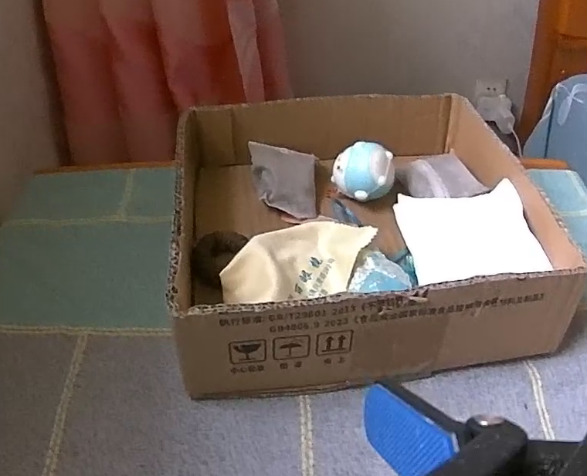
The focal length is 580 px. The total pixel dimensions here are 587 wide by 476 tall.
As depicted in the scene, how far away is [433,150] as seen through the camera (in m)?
0.545

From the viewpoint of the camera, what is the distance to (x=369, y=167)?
44.7 centimetres

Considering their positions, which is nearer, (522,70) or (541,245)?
(541,245)

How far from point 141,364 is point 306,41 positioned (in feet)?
3.152

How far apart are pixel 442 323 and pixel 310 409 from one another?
94 millimetres

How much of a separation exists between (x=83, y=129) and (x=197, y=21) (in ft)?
0.728

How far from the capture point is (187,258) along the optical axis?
0.369 metres

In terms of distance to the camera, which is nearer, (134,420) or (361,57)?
(134,420)

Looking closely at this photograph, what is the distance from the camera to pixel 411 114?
0.519 meters

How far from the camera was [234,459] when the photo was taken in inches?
12.14

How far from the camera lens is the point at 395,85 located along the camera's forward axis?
126.5 cm

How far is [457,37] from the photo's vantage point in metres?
1.210

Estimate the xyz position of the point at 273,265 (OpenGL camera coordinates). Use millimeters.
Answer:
(-13, -17, -372)

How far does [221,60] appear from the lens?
783mm

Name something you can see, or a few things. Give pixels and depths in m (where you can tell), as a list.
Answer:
- blanket (108,440): 0.312 m
- open cardboard box (378,339): 0.324 m
- grey sock (286,181): 0.462 m
- white folded cloth (467,235): 0.417 m
- clear packet (440,177)
- cream cloth bag (293,262): 0.392 m

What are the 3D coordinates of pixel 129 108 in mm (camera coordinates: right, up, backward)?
(-223, 181, -759)

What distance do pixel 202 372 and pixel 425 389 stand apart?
5.50 inches

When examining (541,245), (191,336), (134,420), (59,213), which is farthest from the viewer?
(59,213)
